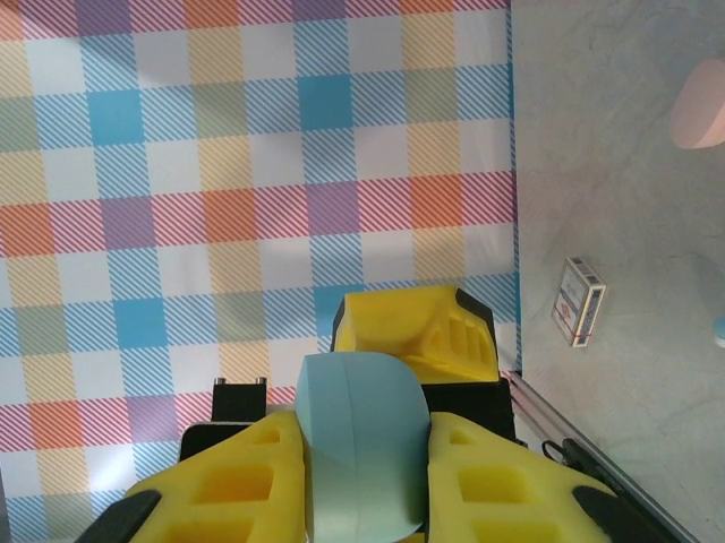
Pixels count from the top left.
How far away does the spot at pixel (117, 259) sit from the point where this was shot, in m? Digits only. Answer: 0.76
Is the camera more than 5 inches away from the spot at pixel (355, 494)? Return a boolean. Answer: False
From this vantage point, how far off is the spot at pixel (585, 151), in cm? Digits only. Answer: 49
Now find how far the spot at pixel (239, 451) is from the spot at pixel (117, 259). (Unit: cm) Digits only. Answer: 79
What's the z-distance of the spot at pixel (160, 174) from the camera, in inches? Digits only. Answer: 29
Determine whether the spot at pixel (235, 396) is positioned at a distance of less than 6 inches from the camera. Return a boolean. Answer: False
